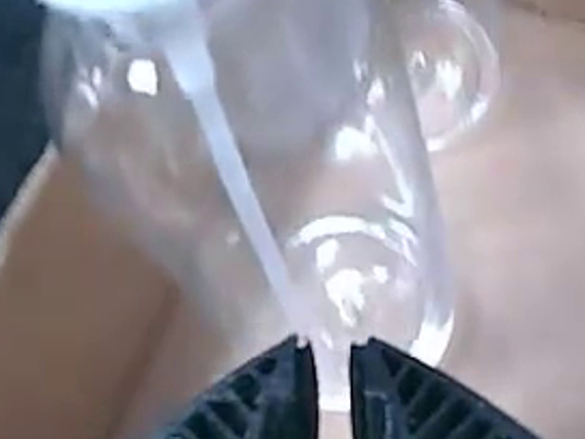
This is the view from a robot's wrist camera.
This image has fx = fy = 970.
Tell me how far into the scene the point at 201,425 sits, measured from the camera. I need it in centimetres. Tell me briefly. Around 11.2 cm.
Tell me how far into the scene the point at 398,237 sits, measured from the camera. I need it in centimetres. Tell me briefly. Around 18.5 cm.
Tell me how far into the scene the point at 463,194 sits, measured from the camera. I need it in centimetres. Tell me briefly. Around 18.9 cm.
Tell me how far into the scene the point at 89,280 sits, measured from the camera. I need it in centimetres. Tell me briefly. Around 16.2 cm.
